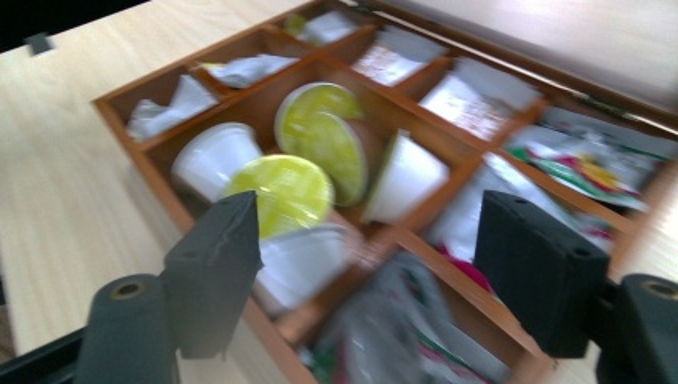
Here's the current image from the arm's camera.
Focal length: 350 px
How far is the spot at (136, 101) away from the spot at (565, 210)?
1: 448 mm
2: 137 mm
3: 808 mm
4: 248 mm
4: 248 mm
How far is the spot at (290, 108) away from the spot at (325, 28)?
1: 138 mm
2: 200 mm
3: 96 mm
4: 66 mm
3: 96 mm
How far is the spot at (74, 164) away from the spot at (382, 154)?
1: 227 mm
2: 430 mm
1: 227 mm
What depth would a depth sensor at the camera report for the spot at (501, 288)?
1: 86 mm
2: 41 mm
1: 86 mm
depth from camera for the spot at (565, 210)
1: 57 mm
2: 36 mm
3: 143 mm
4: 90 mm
3: 143 mm
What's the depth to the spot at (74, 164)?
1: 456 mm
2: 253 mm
2: 253 mm
